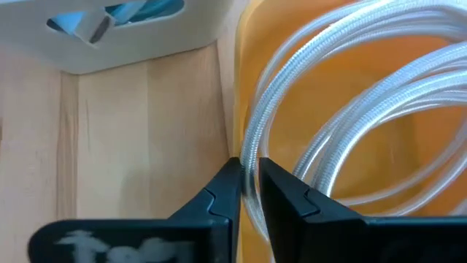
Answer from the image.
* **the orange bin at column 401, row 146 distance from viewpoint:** 6.7 inches.
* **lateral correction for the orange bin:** Right.
